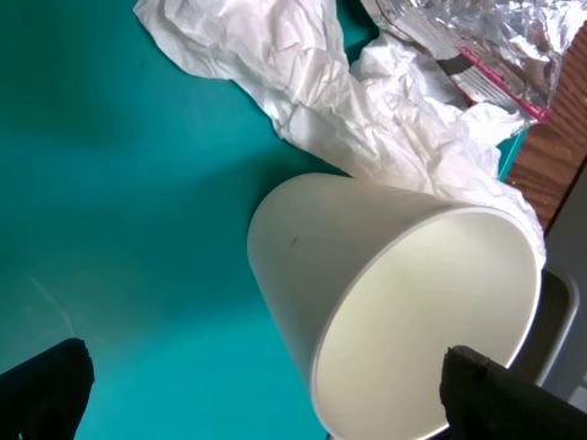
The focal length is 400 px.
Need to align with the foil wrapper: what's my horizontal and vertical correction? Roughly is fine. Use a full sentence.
The planar move that aligns the end effector with the foil wrapper is 9 centimetres right and 7 centimetres up.
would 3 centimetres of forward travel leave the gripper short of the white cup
yep
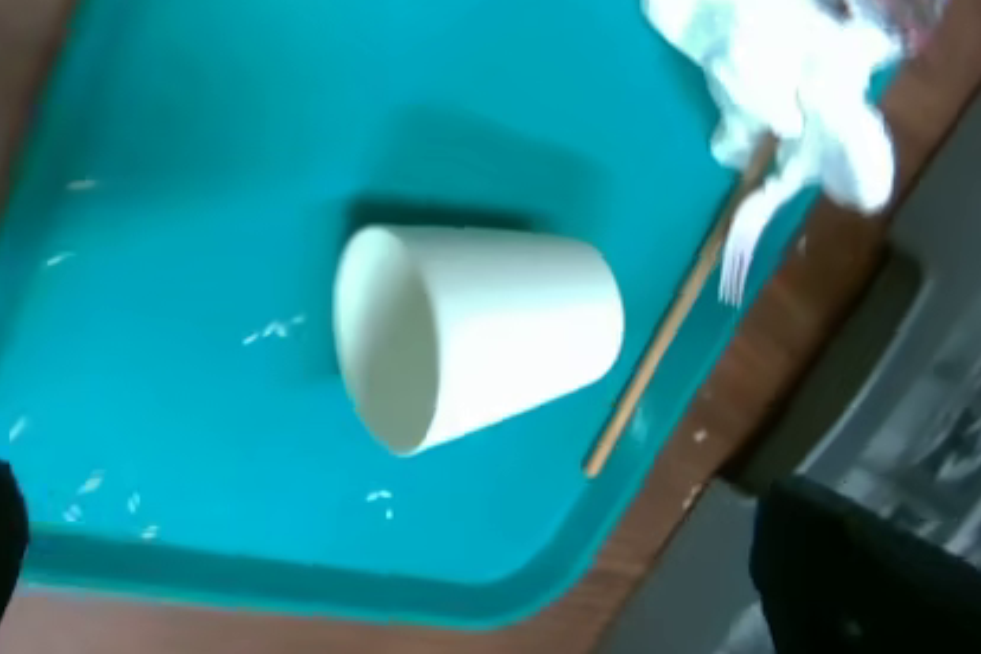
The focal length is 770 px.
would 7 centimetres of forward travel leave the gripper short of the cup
yep
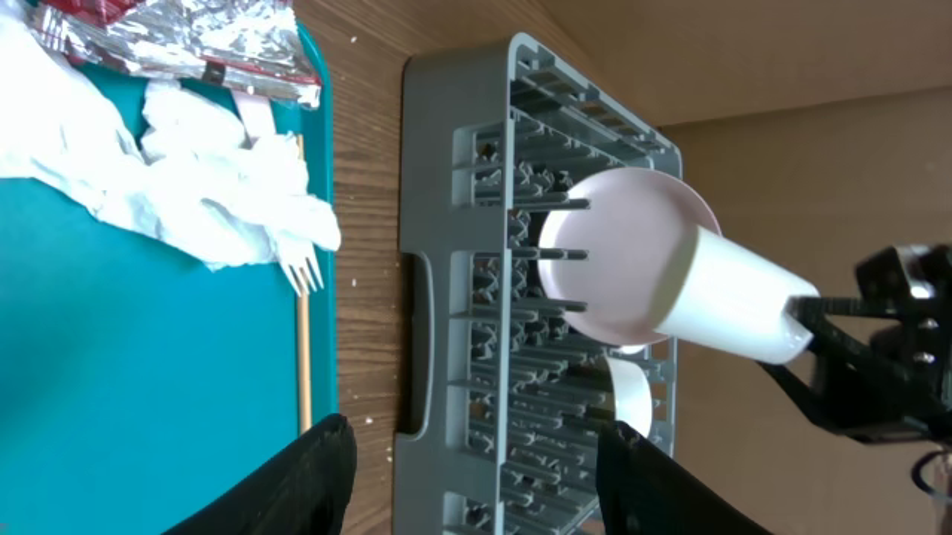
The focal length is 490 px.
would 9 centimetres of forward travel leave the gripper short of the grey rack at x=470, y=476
yep
